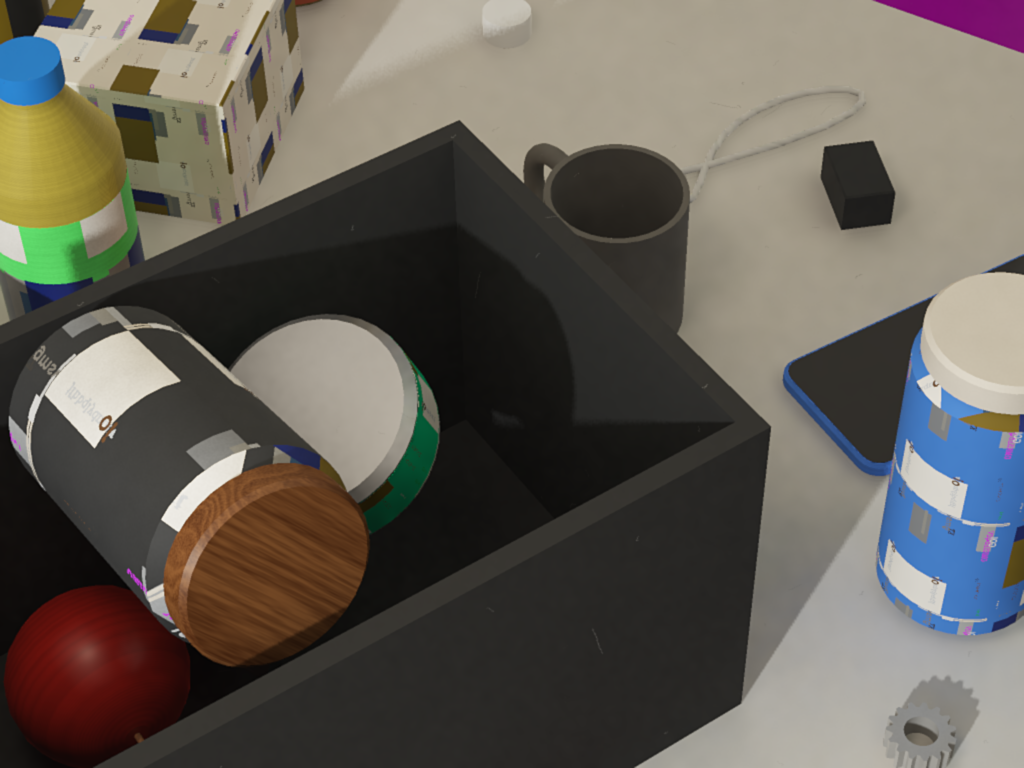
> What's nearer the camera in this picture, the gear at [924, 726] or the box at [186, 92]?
gear
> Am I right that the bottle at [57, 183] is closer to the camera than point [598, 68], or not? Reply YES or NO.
YES.
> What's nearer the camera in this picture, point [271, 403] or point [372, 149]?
point [271, 403]
